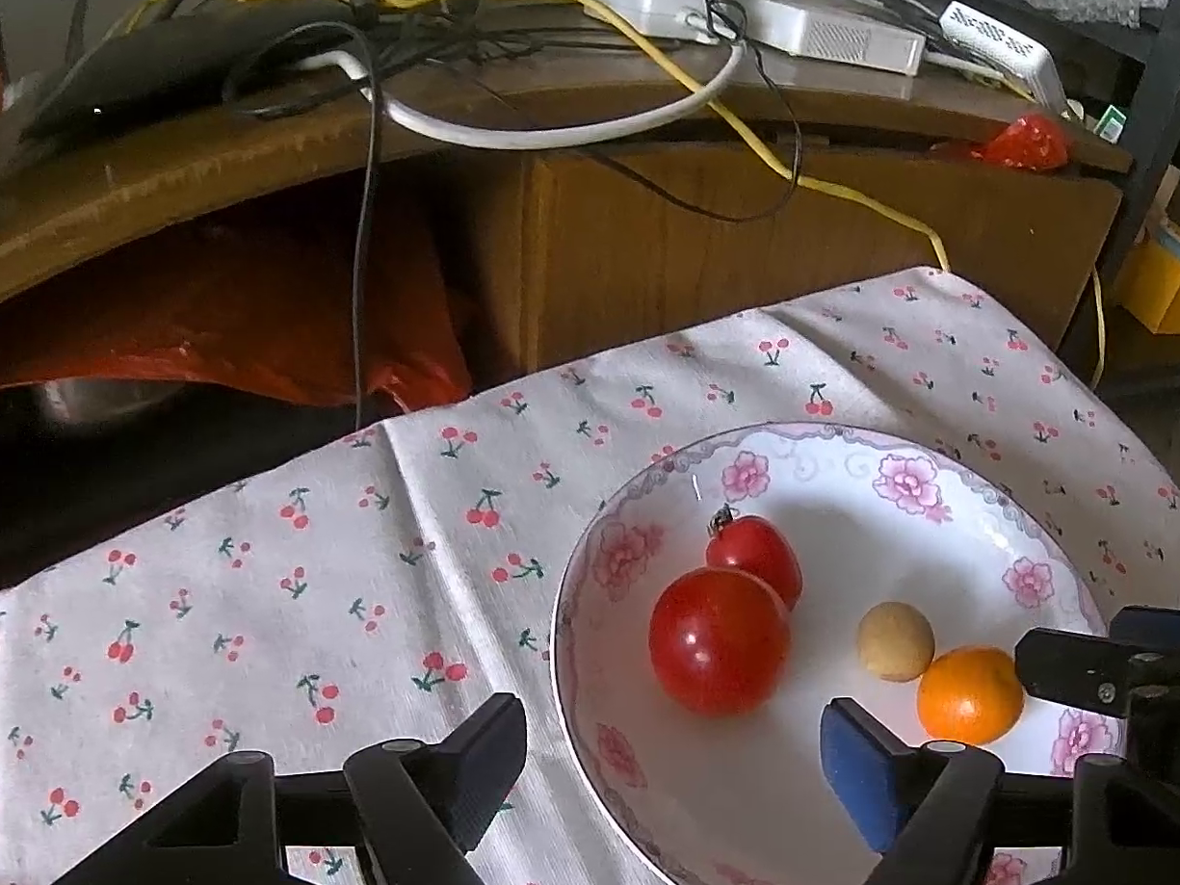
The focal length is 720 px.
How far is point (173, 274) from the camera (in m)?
0.276
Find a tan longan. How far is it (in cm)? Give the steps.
Location: (895, 639)
Edges: (895, 602), (895, 682)
Size in the image = 682 − 602 = 80 px
Real size ≈ 2.5 cm
Distance from the camera = focal length × real size / size in the image = 720 × 2.5 / 80 = 22.5 cm
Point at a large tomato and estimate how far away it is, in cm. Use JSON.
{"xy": [720, 639], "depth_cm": 19.1}
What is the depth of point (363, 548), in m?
0.242
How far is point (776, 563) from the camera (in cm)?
22.4
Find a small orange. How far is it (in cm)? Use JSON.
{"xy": [970, 695], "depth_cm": 19.6}
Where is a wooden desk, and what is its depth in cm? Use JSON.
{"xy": [585, 108], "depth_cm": 25.2}
